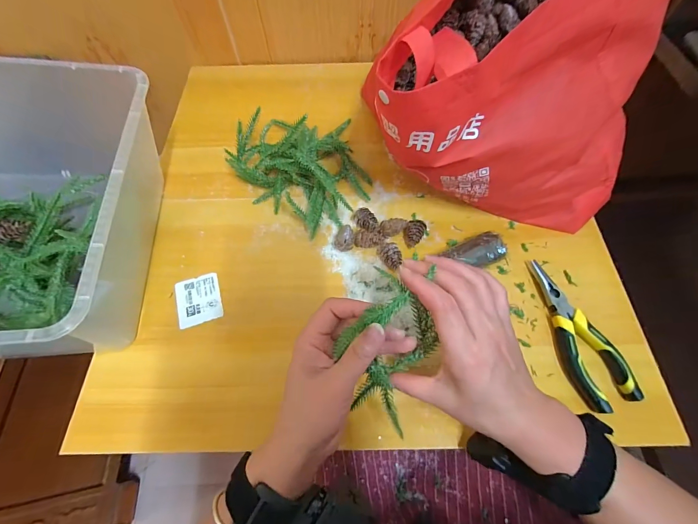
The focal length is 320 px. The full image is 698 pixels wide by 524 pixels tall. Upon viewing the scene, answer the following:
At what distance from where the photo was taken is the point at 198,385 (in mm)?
333

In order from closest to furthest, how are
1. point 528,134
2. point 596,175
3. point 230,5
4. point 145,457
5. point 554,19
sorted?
1. point 554,19
2. point 528,134
3. point 596,175
4. point 230,5
5. point 145,457

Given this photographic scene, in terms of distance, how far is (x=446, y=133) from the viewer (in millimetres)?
280

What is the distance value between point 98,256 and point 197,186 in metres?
0.229

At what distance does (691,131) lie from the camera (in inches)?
21.21

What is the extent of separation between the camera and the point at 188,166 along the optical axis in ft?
1.548

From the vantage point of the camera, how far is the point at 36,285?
332 millimetres

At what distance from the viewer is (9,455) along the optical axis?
1.485 ft

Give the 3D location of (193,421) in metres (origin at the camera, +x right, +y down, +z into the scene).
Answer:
(-0.155, 0.159, 0.320)

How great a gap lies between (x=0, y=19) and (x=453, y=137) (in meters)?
0.776

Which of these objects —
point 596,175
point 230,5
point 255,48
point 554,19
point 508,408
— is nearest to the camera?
point 508,408

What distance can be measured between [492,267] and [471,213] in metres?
0.081

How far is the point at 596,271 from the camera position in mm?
384

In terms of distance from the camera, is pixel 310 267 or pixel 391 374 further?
pixel 310 267

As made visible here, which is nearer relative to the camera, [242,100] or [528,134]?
[528,134]

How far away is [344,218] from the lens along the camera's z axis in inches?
16.54

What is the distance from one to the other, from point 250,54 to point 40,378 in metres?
0.637

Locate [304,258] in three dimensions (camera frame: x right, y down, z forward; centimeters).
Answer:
(-5.5, -0.4, 39.7)

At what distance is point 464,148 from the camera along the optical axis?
309 millimetres

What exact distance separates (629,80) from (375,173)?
11.39 inches

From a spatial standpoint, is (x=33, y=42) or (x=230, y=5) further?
(x=33, y=42)

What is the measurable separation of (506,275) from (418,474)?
0.248 metres

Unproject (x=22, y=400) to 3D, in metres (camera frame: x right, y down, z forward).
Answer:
(-0.487, 0.206, 0.478)
